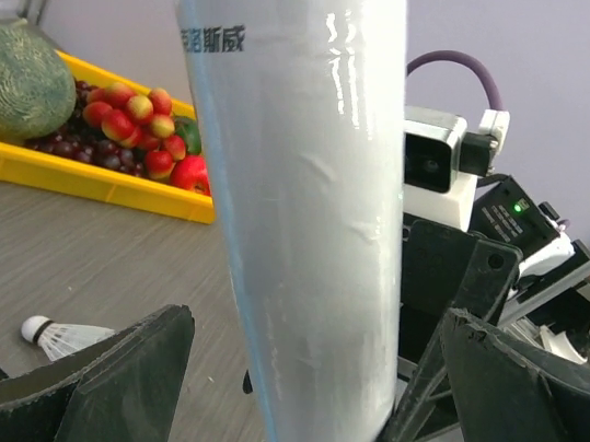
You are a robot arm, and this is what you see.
For the shuttlecock versus the white tube, the item nearer the tool tip is the white tube.
